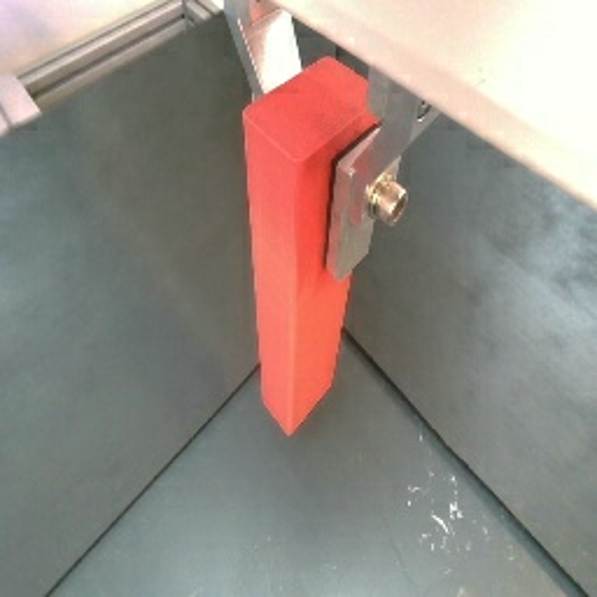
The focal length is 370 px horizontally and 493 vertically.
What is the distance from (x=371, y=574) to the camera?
27.0cm

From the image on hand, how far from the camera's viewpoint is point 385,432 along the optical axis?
12.44 inches

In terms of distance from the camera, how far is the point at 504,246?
0.924 ft

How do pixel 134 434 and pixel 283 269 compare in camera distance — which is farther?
pixel 134 434

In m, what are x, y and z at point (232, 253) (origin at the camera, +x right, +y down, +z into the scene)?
(-0.051, -0.031, 0.312)

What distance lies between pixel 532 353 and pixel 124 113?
32.8cm

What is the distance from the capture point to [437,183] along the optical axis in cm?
30.6

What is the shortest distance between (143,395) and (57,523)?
3.38 inches

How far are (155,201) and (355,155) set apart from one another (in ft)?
0.651

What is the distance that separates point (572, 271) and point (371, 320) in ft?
0.497

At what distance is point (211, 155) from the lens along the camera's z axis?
11.63 inches

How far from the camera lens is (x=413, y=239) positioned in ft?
1.037

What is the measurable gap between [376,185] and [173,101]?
0.210 meters

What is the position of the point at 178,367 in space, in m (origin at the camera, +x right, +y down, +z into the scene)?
(-0.091, 0.040, 0.294)

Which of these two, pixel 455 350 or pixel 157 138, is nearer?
pixel 157 138

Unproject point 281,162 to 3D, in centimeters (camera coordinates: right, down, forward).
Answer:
(-0.3, -3.5, 12.2)

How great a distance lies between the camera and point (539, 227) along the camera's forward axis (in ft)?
0.887

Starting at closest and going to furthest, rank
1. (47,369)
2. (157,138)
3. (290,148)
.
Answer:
1. (290,148)
2. (47,369)
3. (157,138)

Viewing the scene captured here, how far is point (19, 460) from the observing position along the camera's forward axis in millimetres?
242

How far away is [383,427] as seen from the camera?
318 mm

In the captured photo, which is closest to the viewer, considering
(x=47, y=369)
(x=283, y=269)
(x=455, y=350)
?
(x=283, y=269)

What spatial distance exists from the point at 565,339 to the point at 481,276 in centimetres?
6.5

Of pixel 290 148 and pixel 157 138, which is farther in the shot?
pixel 157 138
